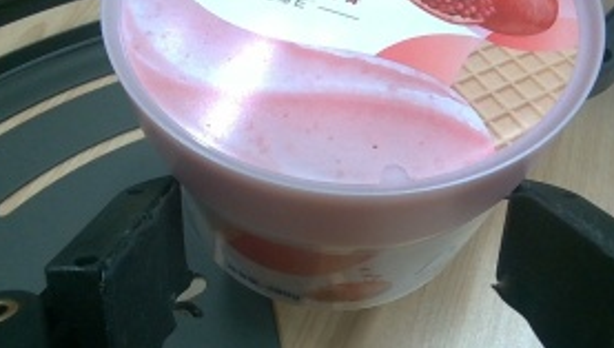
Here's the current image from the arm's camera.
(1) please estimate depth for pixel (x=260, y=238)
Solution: About 8.4 cm
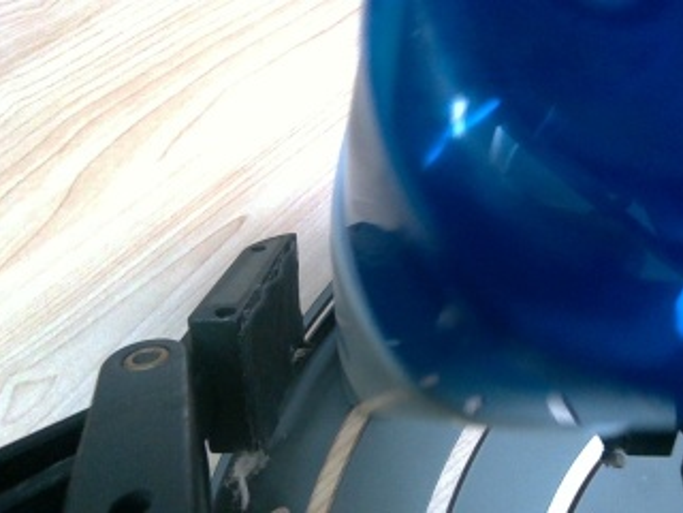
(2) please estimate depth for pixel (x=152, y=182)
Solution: About 20.6 cm
